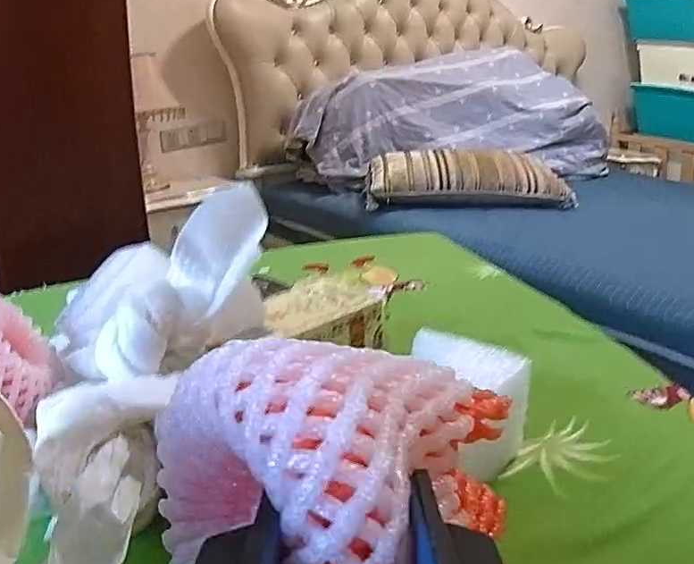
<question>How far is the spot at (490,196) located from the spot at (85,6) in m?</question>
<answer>1.05 m</answer>
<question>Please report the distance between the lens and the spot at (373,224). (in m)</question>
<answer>1.41 m</answer>
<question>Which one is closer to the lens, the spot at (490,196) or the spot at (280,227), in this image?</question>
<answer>the spot at (490,196)</answer>
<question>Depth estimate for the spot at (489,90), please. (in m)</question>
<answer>1.89 m</answer>
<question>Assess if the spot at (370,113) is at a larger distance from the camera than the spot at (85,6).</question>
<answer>yep</answer>
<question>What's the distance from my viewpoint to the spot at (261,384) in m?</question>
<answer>0.12 m</answer>
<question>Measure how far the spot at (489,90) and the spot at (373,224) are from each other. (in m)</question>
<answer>0.86 m</answer>
